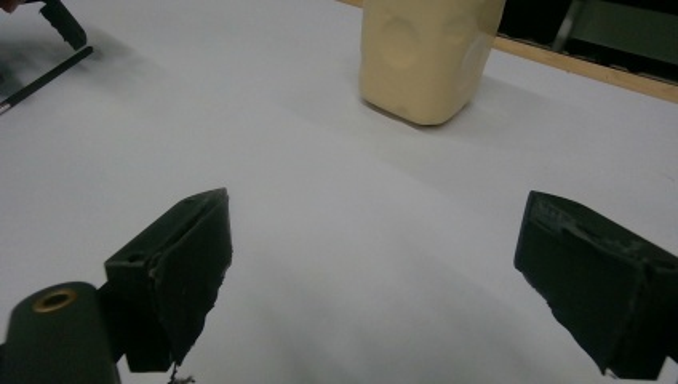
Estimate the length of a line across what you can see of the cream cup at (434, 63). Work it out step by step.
Physical span ~ 9.5 cm
Opposite edges: (360, 63), (485, 63)
Span in pixels = 485 - 360 = 125 px
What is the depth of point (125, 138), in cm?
25.9
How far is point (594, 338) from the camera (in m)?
0.071
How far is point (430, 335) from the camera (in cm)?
15.8
